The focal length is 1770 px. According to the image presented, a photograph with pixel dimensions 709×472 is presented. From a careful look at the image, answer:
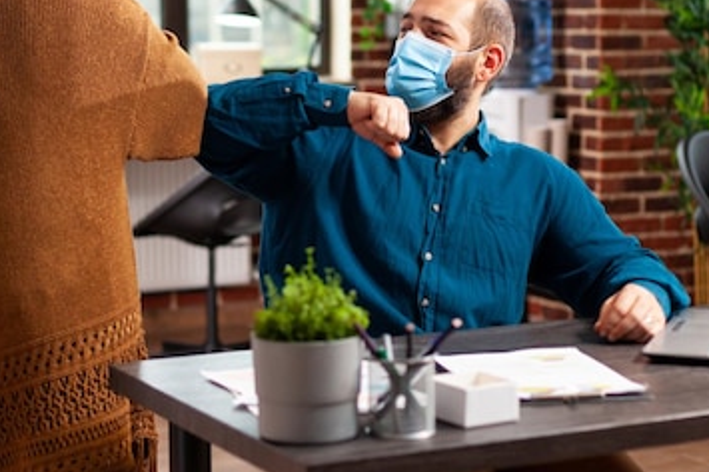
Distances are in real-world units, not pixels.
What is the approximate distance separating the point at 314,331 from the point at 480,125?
102 centimetres

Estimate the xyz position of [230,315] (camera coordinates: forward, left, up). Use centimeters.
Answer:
(739, 52, -33)

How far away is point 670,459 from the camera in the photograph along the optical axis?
4.97 meters

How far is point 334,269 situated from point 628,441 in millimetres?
831

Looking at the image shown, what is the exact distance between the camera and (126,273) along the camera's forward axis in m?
2.47

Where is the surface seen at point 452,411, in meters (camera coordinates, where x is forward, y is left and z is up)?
(2.01, -0.11, -0.20)

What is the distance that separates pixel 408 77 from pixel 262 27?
4.93m

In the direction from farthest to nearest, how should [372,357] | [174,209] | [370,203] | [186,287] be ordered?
[186,287] > [174,209] > [370,203] > [372,357]

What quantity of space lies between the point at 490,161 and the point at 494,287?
206 millimetres

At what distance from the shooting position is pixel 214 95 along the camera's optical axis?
260cm

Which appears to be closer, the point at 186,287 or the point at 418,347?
the point at 418,347

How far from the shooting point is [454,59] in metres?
2.86

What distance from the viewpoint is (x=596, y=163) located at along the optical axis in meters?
6.26

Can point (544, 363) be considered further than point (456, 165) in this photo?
No

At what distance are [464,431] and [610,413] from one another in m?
0.20

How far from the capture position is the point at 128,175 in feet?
22.5

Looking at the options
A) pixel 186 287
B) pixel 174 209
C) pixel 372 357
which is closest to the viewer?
pixel 372 357

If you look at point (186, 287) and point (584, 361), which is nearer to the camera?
point (584, 361)

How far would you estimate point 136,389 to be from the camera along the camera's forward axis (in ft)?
7.56

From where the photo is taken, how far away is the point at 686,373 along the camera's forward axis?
7.60 feet

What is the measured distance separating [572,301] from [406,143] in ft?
1.24

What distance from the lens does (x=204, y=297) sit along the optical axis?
754 centimetres

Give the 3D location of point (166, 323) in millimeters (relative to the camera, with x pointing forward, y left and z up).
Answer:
(7289, 775, -359)
